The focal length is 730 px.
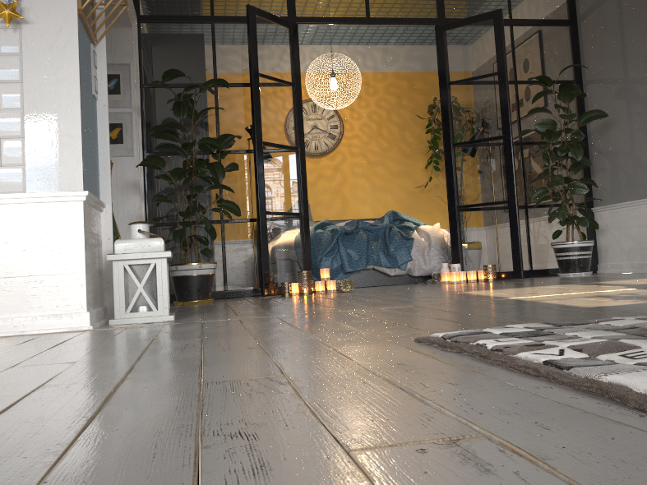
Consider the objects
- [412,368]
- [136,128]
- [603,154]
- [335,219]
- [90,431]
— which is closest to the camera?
[90,431]

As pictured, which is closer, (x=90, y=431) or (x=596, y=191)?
(x=90, y=431)

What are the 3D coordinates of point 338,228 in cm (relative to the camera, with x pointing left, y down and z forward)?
(-14, -13, 667)

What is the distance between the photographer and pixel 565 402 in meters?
0.97

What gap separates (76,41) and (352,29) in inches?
222

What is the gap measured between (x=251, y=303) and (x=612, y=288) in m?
2.26

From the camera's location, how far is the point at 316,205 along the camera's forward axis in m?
8.89

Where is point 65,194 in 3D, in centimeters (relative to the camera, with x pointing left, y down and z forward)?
(110, -21, 317)

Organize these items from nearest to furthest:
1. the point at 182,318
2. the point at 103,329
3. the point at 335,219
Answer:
1. the point at 103,329
2. the point at 182,318
3. the point at 335,219

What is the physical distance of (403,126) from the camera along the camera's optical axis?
29.9ft

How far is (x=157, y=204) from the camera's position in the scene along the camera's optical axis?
5.44 metres

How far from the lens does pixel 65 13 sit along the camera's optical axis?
10.5 ft

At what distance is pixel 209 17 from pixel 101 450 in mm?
5687

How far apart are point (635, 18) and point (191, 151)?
3806 mm

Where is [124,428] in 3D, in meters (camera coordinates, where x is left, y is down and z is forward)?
(0.27, 0.25, 1.01)

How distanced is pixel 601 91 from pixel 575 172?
77 centimetres

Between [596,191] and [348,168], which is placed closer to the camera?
[596,191]

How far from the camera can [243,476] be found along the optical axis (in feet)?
2.41

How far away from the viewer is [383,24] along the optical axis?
6354mm

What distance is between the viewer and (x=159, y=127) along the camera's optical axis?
5.66m

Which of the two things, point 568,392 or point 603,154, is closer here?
point 568,392

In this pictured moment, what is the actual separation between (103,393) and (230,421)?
0.43 m

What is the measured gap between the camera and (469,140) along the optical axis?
626cm
